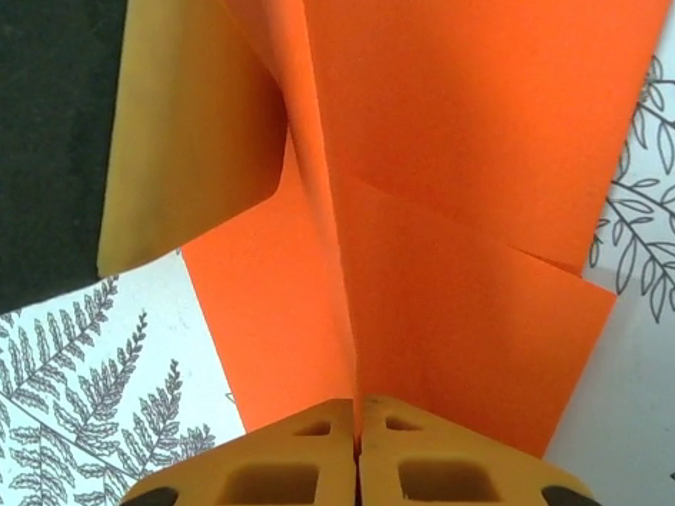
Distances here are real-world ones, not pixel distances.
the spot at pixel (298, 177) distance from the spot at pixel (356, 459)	2.1 inches.
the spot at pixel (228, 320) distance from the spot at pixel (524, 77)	2.8 inches.
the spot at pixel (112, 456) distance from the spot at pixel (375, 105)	3.7 inches.
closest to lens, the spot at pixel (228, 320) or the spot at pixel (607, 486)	The spot at pixel (607, 486).
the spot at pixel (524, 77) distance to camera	3.5 inches.
